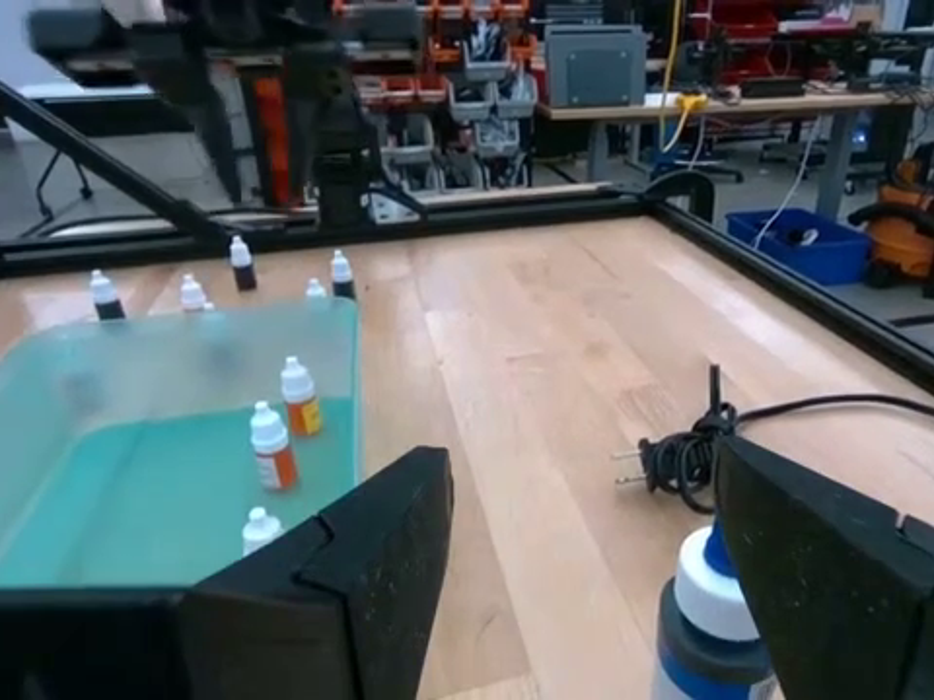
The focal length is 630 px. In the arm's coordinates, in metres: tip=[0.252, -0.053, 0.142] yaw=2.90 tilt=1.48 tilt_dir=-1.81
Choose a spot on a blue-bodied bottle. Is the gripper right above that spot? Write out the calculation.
Blue-bodied bottle: pixel (707, 613)
Going straight down, the gripper lands: below the picture
Offset right in the picture ≈ 0.033 m
Offset up in the picture ≈ 0.024 m
Picture right, in the arm's axes = (cos(yaw), sin(yaw)) = (cos(2.90), sin(2.90)) = (-0.971, 0.239)
Picture up, in the arm's axes = (-sin(yaw), cos(yaw)) = (-0.239, -0.971)
Move = offset right × picture right + offset up × picture up = 0.033 × (-0.971, 0.239) + 0.024 × (-0.239, -0.971) = (-0.038, -0.015) m
New position = tip + move = (0.252, -0.053) + (-0.038, -0.015) = (0.214, -0.068) m
Length of the move = √((-0.038)² + (-0.015)²) = 0.041 m
Lined up (within 0.02 m)? 0.041 ≥ 0.02, so no
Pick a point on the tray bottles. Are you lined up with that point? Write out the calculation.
Tray bottles: pixel (298, 397)
Going straight down, the gripper lands: below the picture
Offset right in the picture ≈ -0.151 m
Offset up in the picture ≈ 0.235 m
Picture right, in the arm's axes = (cos(yaw), sin(yaw)) = (cos(2.90), sin(2.90)) = (-0.971, 0.239)
Picture up, in the arm's axes = (-sin(yaw), cos(yaw)) = (-0.239, -0.971)
Move = offset right × picture right + offset up × picture up = -0.151 × (-0.971, 0.239) + 0.235 × (-0.239, -0.971) = (0.090, -0.264) m
New position = tip + move = (0.252, -0.053) + (0.090, -0.264) = (0.342, -0.317) m
Length of the move = √(0.090² + (-0.264)²) = 0.279 m
Lined up (within 0.02 m)? 0.279 ≥ 0.02, so no
